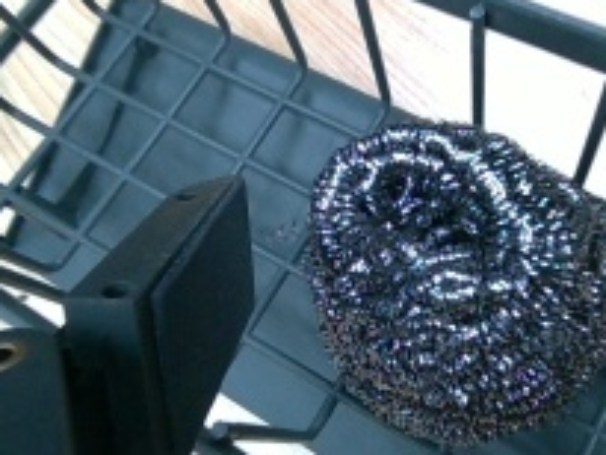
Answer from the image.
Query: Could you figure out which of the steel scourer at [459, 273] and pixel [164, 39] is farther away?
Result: The farther one is pixel [164, 39].
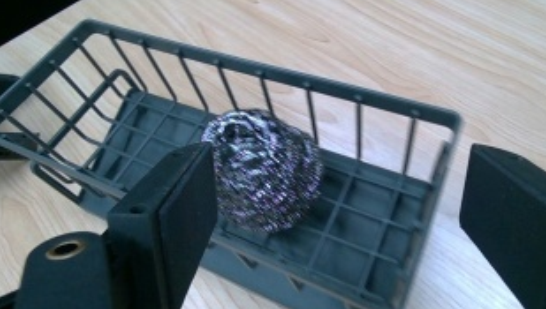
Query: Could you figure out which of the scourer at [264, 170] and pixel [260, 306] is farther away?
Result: The farther one is pixel [260, 306].
